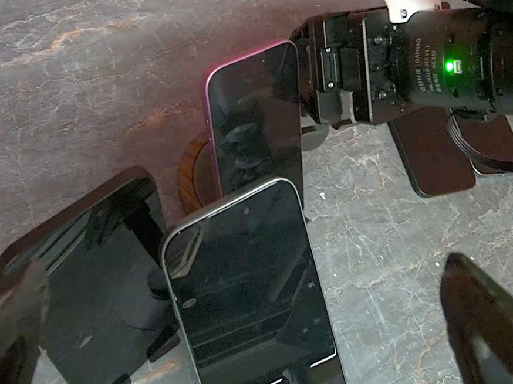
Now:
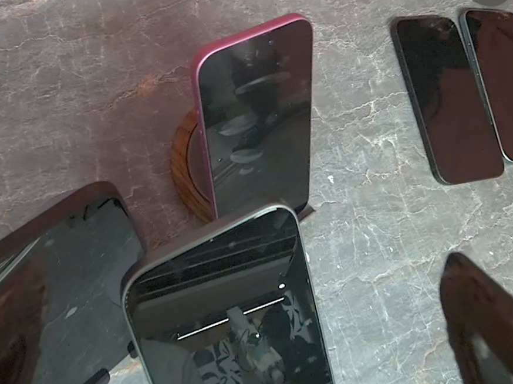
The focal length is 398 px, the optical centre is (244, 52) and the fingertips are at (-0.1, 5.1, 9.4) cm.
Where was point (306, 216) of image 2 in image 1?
[306, 221]
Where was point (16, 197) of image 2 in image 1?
[39, 220]
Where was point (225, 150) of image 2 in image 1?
[230, 157]
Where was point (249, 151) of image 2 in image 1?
[250, 158]
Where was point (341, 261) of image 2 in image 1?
[337, 269]
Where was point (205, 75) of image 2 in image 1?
[212, 88]
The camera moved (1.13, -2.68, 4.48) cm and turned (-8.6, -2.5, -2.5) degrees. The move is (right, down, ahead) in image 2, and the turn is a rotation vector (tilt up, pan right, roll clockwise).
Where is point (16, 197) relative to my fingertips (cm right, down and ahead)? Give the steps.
In image 1: (39, 220)
Lens distortion: small
Without the rotation = (39, 220) rotated by (8.6, 2.5, 2.5) degrees = (64, 143)
Parallax in y = 143 − 197 = -54 px
Pixels from centre = 143 − 52 = 91 px
Depth = (focal length × move down − pixels from centre × move ahead) / parallax = (398 × (-2.68) − 91 × 4.48) / (-54) = (-1066.64 − 407.68) / (-54) = -1474.32 / (-54) = 27.3 cm
Right of the camera ≈ -15.6 cm
Down from the camera ≈ 9.4 cm
From the fingertips = (right, down, depth) − fingertips = (-15.6, 9.4, 27.3) − (-0.1, 5.1, 9.4) = (-15.5, 4.3, 17.9) cm
Would closing now pinch that exact spot? no
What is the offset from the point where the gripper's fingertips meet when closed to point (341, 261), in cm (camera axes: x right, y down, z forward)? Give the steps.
In image 1: (337, 269)
Lens distortion: small
Without the rotation = (337, 269) rotated by (8.6, 2.5, 2.5) degrees = (341, 203)
Parallax in y = 203 − 261 = -58 px
Pixels from centre = 203 − 52 = 151 px
Depth = (focal length × move down − pixels from centre × move ahead) / parallax = (398 × (-2.68) − 151 × 4.48) / (-58) = (-1066.64 − 676.48) / (-58) = -1743.12 / (-58) = 30.1 cm
Right of the camera ≈ 7.3 cm
Down from the camera ≈ 14.9 cm
From the fingertips = (right, down, depth) − fingertips = (7.3, 14.9, 30.1) − (-0.1, 5.1, 9.4) = (7.4, 9.8, 20.7) cm
Would closing now pinch that exact spot? no
